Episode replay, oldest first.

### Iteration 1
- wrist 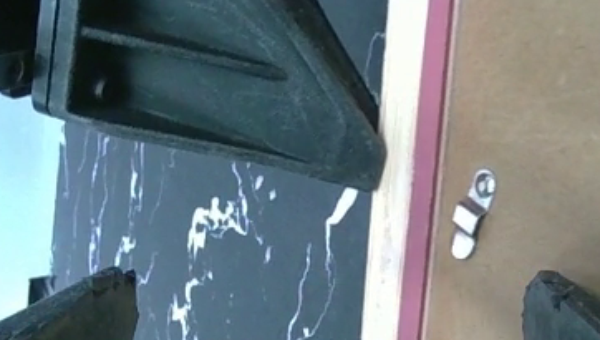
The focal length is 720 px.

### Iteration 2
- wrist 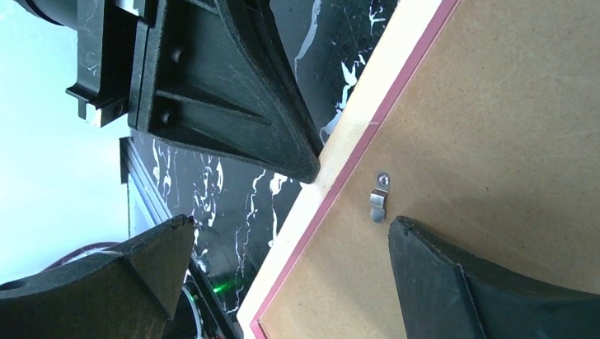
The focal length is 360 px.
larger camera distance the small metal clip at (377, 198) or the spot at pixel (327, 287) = the spot at pixel (327, 287)
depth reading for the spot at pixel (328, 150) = 0.173 meters
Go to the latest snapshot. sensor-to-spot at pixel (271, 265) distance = 0.236 meters
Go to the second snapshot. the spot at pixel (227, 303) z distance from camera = 0.356 meters
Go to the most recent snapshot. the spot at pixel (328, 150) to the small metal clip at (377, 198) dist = 0.033 meters
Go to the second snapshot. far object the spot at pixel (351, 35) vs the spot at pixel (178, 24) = the spot at pixel (351, 35)
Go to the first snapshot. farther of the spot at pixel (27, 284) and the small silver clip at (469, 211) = the spot at pixel (27, 284)
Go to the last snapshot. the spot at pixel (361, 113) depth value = 0.154 meters
